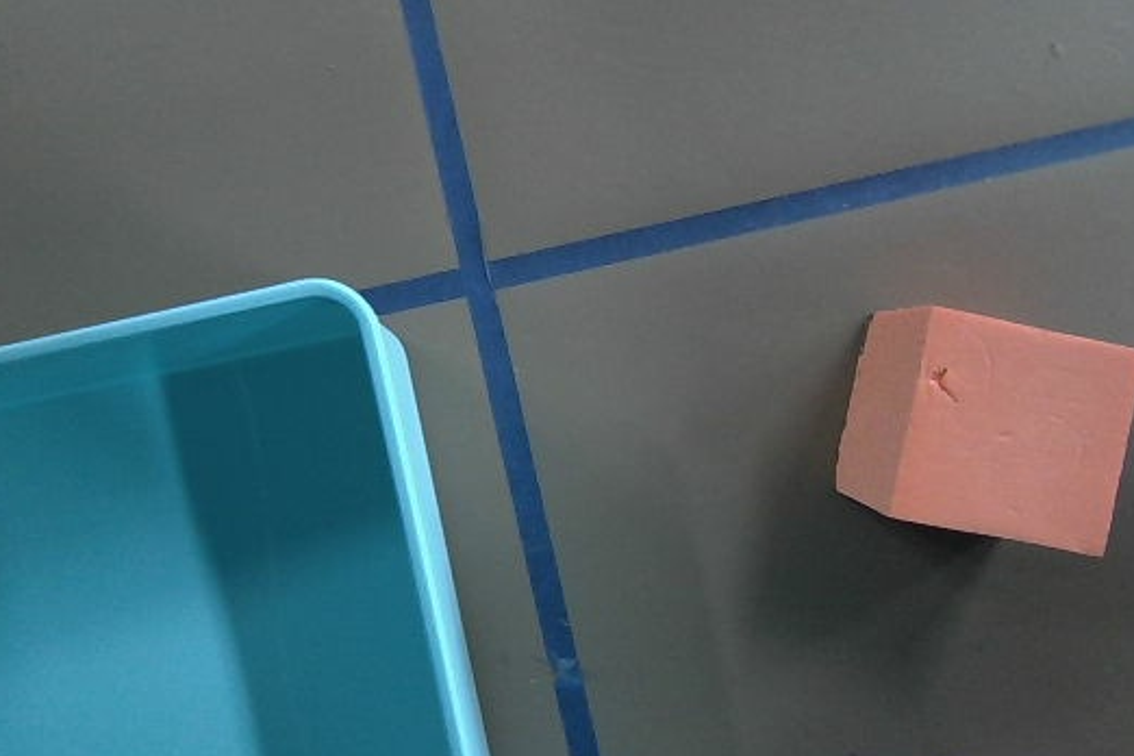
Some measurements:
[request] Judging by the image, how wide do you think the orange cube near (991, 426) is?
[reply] approximately 8.2 cm
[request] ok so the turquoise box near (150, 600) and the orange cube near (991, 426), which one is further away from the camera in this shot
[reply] the turquoise box
